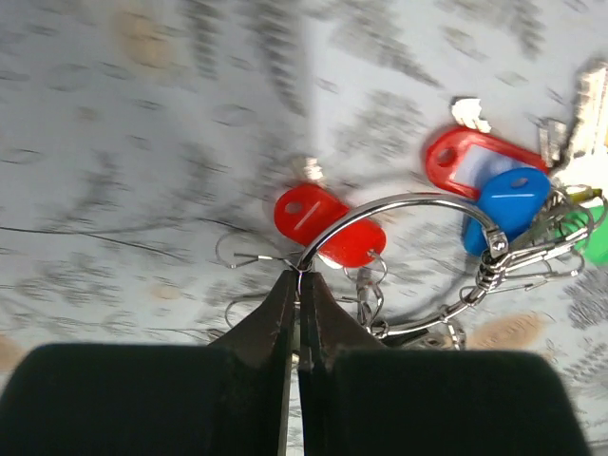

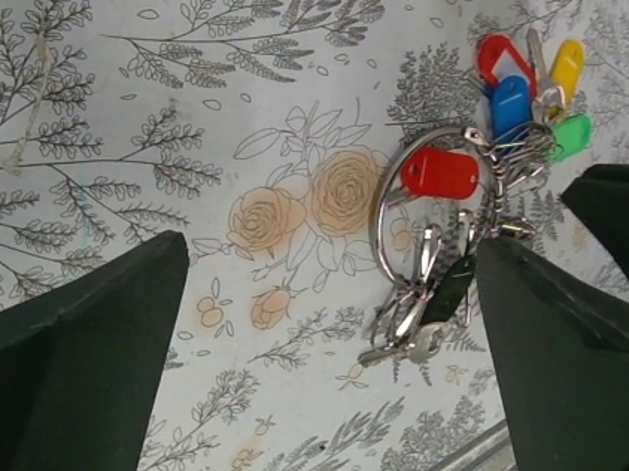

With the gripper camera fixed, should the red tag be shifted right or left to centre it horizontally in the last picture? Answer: Left
